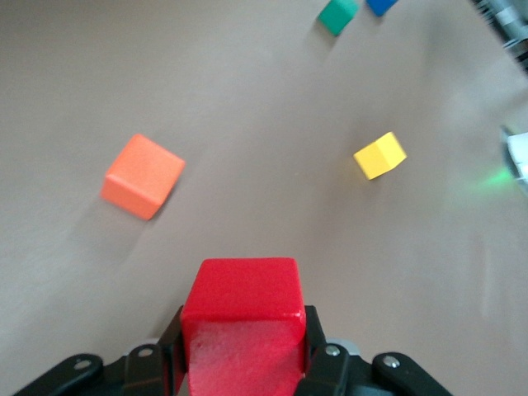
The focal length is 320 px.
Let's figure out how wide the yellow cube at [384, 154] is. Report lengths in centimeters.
Looks like 4.9 cm.
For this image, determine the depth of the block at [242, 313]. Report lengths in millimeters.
It's about 126 mm away.
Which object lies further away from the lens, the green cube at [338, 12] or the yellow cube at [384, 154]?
The green cube.
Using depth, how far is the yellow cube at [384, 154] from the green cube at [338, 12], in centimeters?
It comes to 29.5 cm.
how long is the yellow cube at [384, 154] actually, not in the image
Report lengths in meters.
0.069 m or so.
